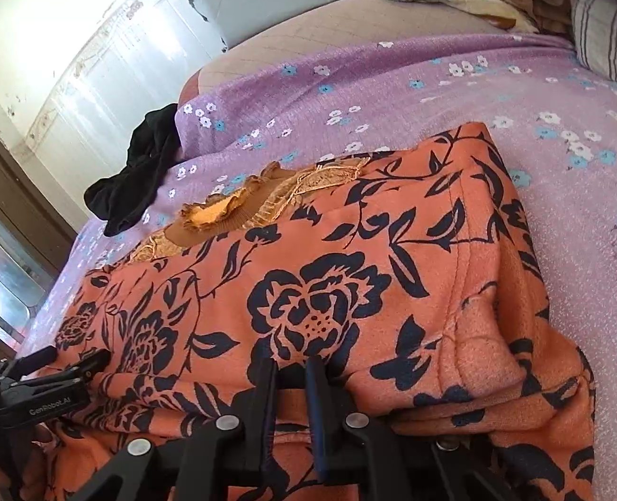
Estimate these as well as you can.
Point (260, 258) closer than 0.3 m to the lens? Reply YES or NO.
YES
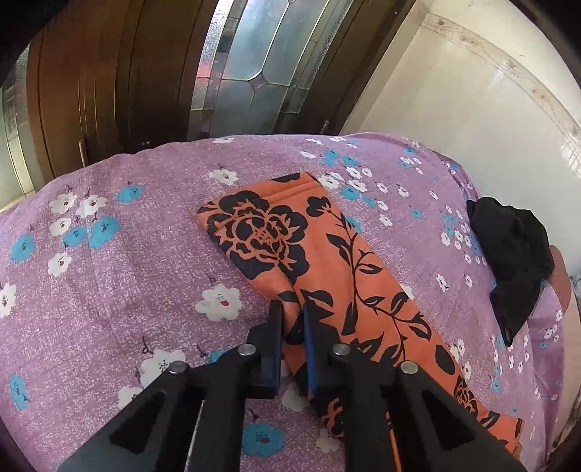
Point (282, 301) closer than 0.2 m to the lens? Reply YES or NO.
YES
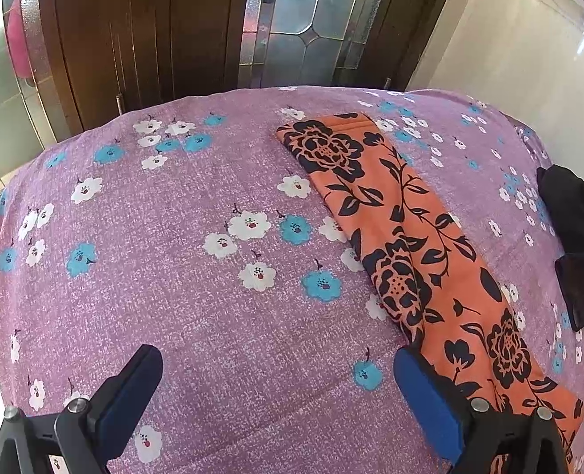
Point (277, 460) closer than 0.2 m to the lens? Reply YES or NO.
YES
